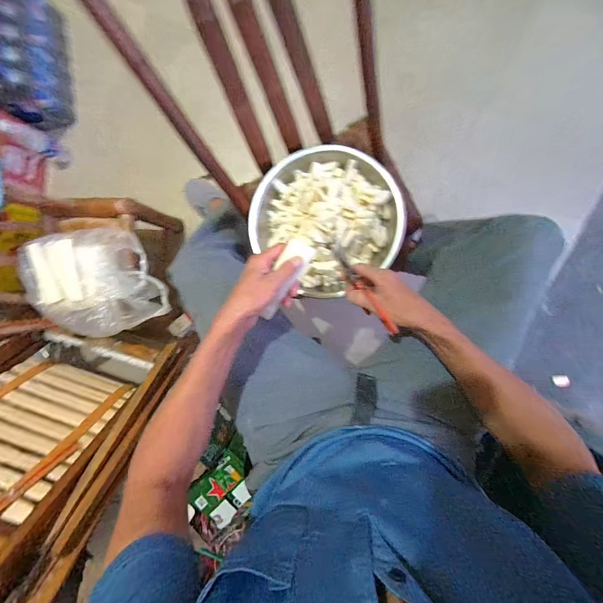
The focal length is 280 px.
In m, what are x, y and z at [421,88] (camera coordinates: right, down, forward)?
(0.492, -0.871, 1.160)

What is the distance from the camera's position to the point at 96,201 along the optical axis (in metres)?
0.777

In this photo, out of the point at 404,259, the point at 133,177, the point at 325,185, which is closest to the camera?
the point at 325,185

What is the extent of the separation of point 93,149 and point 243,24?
87.5 centimetres

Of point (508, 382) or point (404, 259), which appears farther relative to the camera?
point (404, 259)

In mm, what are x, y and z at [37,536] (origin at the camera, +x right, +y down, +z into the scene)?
(-537, 477, 576)

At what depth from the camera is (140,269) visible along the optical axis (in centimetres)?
68.9

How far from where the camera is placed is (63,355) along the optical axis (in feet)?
3.551

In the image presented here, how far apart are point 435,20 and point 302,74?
944 millimetres

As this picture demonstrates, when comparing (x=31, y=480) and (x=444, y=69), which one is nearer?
(x=31, y=480)

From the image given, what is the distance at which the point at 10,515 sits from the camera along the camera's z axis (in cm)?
58.6

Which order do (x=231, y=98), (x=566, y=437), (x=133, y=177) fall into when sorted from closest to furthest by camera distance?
(x=566, y=437)
(x=231, y=98)
(x=133, y=177)

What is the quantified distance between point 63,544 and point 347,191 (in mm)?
988

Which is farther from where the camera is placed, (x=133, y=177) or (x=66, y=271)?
(x=133, y=177)

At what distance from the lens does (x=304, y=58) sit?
0.515 m

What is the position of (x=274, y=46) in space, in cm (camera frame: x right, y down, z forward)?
(-4.5, -43.3, 48.2)

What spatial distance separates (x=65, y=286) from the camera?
2.317 feet

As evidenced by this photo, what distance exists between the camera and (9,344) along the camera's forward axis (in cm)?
84.2

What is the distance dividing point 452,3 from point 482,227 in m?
1.084

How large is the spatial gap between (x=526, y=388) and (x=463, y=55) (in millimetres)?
1250

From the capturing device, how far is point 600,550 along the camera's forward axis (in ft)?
0.989

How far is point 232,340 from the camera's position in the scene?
402 millimetres

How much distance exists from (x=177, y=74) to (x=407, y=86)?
3.023ft
